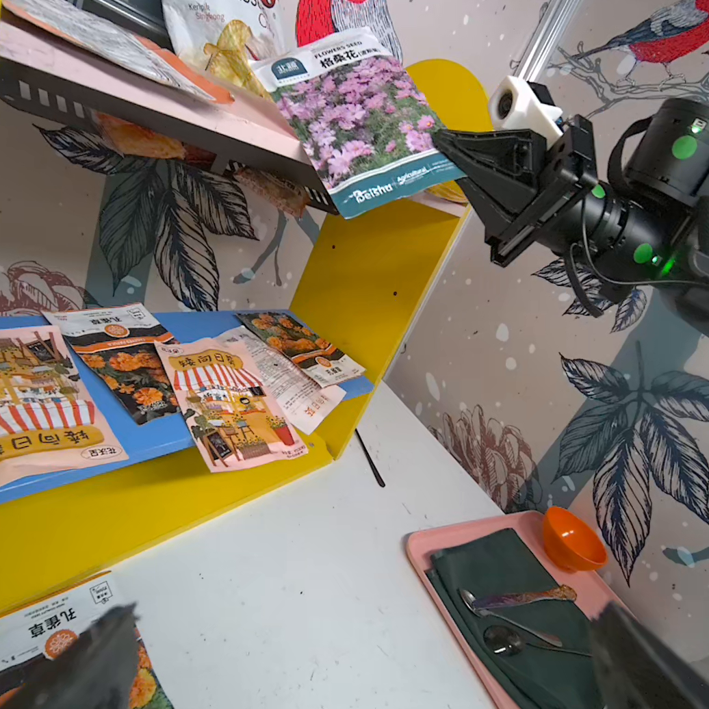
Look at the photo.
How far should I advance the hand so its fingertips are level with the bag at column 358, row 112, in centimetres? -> 32.4 cm.
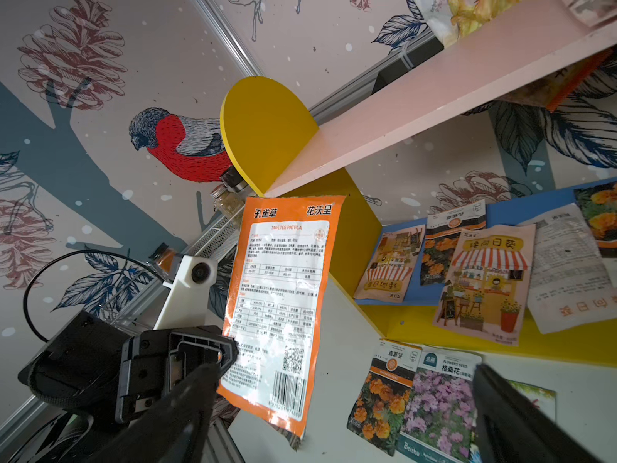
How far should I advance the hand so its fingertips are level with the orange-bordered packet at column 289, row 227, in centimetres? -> 14.8 cm.
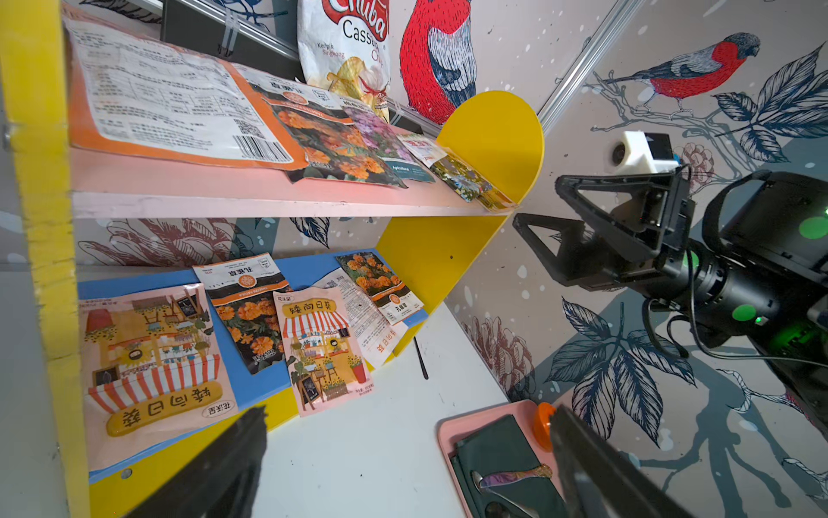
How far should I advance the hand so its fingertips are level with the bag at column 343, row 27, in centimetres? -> 39.6 cm.
